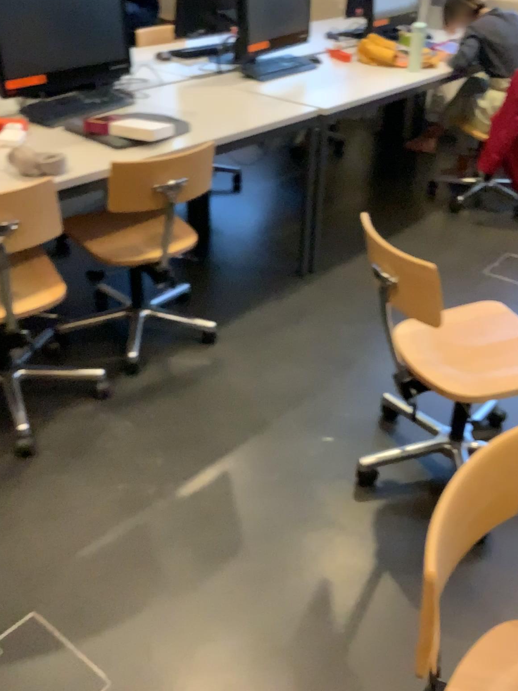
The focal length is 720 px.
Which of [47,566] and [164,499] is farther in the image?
[164,499]

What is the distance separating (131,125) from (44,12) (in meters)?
0.48

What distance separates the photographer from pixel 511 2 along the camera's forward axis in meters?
4.43

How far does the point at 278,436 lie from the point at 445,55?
233 centimetres

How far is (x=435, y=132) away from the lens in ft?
14.1

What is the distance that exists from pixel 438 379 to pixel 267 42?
2273 millimetres

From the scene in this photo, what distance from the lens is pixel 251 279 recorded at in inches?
125

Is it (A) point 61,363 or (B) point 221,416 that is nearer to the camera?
(B) point 221,416

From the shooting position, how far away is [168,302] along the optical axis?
2.91 meters

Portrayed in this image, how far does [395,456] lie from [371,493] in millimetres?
124

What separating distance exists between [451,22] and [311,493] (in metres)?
2.77

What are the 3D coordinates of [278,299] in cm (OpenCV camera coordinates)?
(8, -19, 302)

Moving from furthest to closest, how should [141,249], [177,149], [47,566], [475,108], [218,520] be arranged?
[475,108] → [141,249] → [177,149] → [218,520] → [47,566]

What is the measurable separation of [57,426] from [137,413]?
0.82 feet

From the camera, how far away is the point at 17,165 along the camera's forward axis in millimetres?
2105

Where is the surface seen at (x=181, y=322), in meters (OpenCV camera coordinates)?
(-0.30, -0.09, 2.81)

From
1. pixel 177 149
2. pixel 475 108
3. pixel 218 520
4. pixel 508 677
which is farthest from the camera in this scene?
pixel 475 108

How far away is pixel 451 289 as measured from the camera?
3.17 metres

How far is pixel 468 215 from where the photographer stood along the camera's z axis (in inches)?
153

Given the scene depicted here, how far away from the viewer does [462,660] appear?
3.80 feet

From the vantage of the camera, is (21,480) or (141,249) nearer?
(21,480)

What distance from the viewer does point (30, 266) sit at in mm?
2240

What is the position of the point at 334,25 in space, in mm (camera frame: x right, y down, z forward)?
(446, -1876, 4183)
